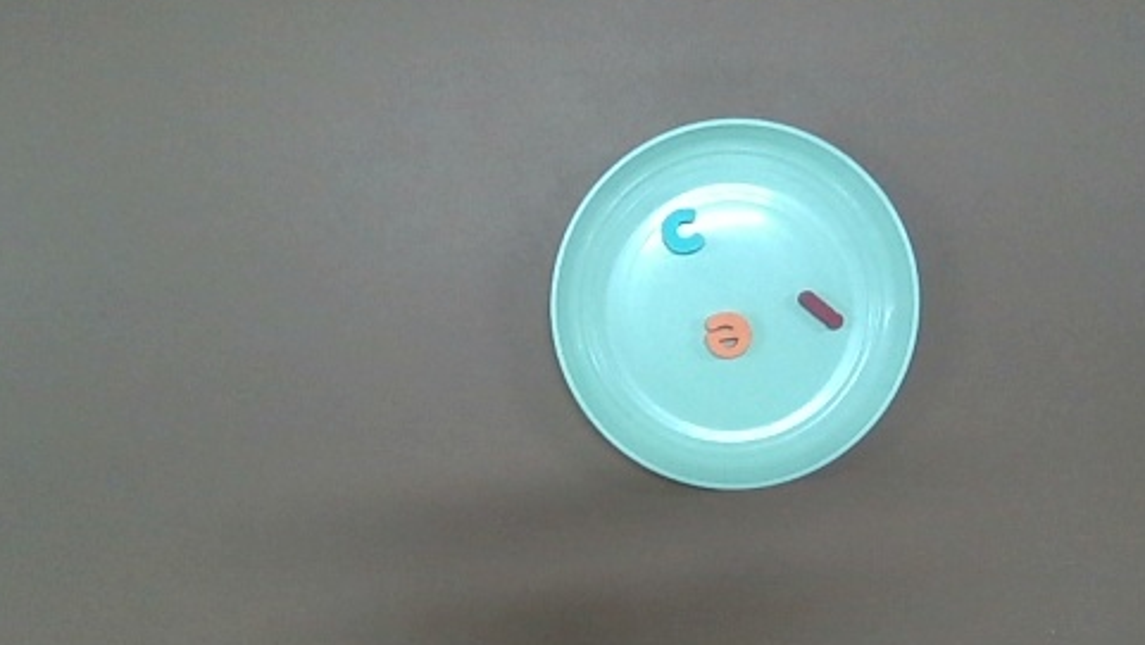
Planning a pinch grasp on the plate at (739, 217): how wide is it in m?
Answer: 0.196 m
